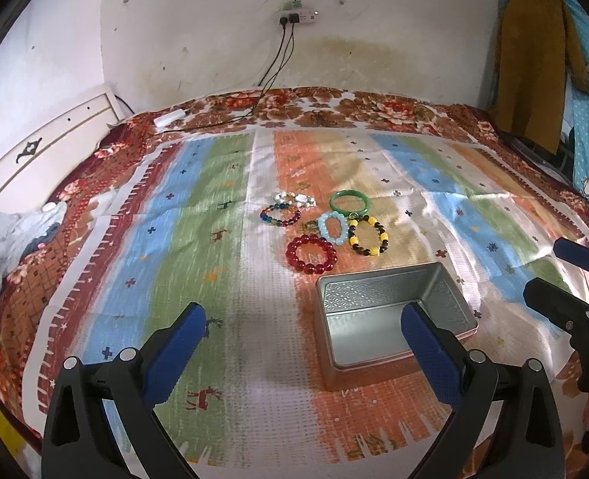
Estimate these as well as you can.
Question: is the spot at (333, 58) closer than 0.5 m to the camera
Answer: no

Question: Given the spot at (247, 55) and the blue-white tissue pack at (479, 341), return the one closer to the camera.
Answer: no blue-white tissue pack visible

Question: How far does the spot at (392, 135) sit from the spot at (341, 211)? In m, please. A rough figure will do.
Answer: 0.53

Question: Point to a bed, then give the depth in m.
Answer: (115, 254), 0.32 m

Question: Range to the striped cloth at (205, 198)? In m, please. A rough figure will do.
Answer: 0.44

